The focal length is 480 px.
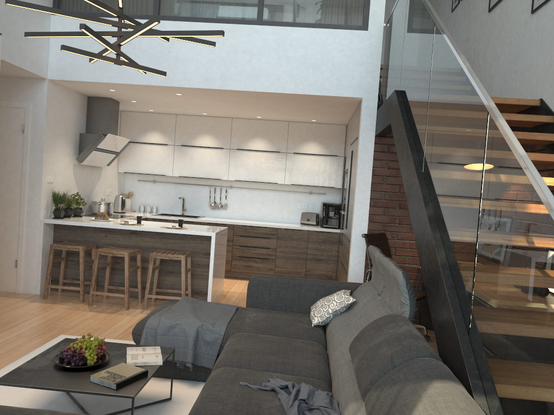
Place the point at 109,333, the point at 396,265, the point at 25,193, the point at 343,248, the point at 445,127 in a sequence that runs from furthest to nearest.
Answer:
the point at 343,248
the point at 25,193
the point at 109,333
the point at 396,265
the point at 445,127

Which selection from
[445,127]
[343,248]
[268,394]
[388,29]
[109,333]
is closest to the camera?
[268,394]

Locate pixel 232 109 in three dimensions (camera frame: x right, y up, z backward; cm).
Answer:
(-60, 132, -651)

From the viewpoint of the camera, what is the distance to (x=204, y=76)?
5172mm

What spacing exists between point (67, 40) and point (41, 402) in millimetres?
3948

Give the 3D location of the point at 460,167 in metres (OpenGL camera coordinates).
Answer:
(0.86, 0.19, -2.26)

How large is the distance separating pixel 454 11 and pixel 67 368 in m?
6.60

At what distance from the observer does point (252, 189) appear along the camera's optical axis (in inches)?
299

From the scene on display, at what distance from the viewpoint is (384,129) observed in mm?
4559

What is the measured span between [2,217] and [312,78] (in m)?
3.77

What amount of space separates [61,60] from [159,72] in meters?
3.10

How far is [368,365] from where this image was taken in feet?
6.80

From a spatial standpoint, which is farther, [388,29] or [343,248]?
[343,248]

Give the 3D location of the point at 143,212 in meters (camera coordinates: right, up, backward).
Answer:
(-2.12, -0.07, -7.64)

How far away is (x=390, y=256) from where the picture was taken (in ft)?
16.4

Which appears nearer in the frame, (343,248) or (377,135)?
(377,135)

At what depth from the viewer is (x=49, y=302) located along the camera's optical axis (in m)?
5.09

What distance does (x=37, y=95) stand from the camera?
17.4 feet

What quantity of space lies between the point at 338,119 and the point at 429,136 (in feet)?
12.7

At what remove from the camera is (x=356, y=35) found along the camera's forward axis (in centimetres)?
505

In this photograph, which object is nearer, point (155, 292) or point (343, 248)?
point (155, 292)

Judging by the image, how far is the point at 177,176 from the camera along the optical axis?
289 inches

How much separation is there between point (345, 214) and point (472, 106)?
4.10 meters
